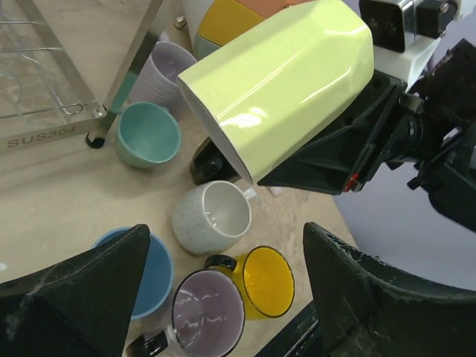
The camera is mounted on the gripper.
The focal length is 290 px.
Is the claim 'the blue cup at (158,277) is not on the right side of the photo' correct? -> yes
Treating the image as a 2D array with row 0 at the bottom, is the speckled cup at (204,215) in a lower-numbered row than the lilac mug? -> no
